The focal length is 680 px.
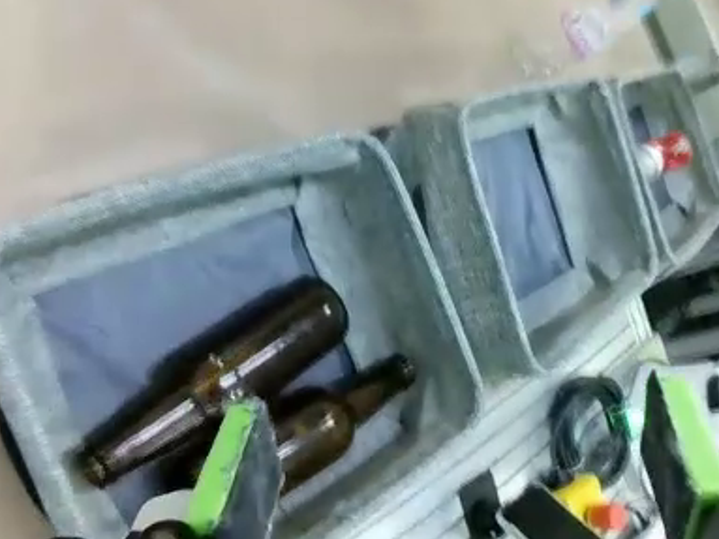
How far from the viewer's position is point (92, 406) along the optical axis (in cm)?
37.8

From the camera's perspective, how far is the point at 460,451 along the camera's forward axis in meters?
0.755

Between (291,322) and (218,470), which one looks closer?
(218,470)

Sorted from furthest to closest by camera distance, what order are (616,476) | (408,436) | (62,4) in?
1. (616,476)
2. (408,436)
3. (62,4)

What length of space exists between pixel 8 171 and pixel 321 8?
31.2cm

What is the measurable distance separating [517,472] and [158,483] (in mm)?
550

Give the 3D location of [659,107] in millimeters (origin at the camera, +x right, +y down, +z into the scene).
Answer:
(446, -233, 922)

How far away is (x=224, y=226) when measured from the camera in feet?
1.504

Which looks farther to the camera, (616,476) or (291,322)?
(616,476)

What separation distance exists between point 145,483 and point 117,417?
4.3cm

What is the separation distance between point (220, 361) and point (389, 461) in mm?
140

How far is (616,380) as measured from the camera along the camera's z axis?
0.970 meters

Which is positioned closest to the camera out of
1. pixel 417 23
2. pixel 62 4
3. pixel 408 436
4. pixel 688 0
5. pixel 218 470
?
pixel 218 470

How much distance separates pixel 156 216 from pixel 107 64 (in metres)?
0.118

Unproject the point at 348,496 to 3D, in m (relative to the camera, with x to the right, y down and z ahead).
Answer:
(-0.007, 0.144, 0.415)

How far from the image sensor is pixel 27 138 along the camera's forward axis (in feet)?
1.277

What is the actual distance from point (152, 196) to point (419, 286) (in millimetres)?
213

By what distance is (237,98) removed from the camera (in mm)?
493

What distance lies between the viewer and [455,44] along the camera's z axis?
0.672 meters

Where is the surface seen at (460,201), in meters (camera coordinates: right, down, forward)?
(0.075, -0.050, 0.498)

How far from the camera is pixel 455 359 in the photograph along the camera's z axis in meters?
0.484

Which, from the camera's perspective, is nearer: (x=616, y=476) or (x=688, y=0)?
(x=616, y=476)

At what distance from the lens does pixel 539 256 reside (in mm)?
680
